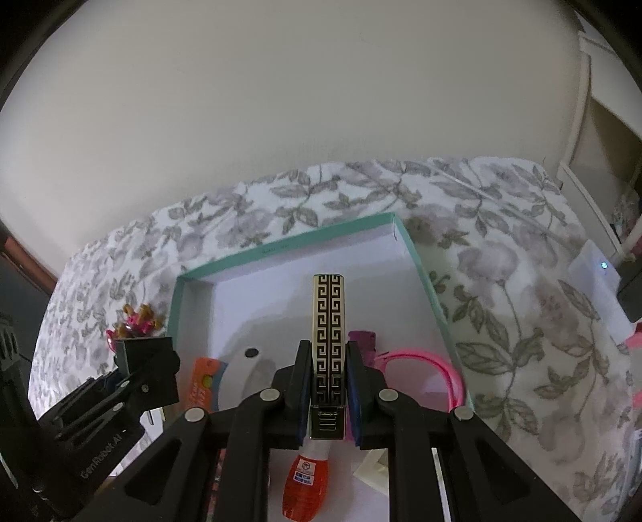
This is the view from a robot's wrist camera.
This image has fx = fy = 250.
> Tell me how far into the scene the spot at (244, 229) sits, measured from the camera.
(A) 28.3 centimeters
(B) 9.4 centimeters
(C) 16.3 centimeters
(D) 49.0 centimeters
(A)
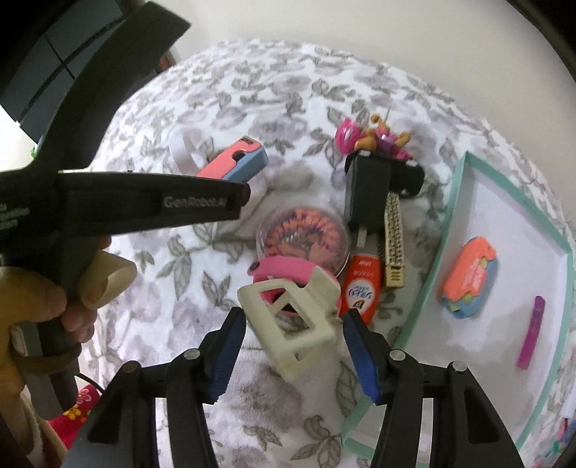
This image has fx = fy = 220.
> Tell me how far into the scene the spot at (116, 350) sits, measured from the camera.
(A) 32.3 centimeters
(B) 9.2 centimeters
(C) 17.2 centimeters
(C)
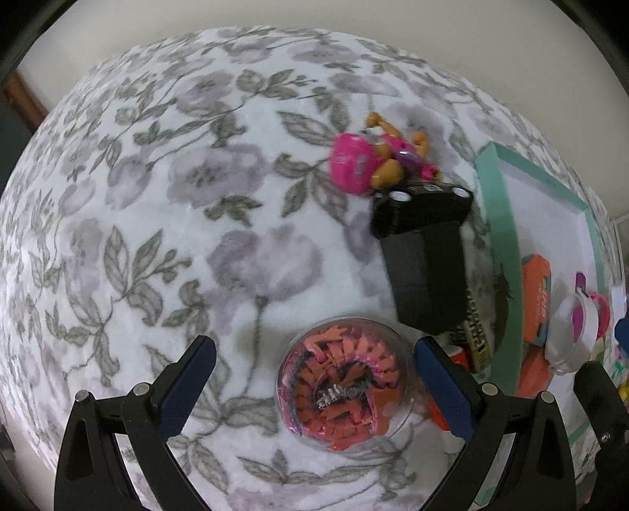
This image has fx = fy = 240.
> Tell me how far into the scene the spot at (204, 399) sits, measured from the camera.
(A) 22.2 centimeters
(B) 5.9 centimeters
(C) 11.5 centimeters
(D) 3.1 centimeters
(C)
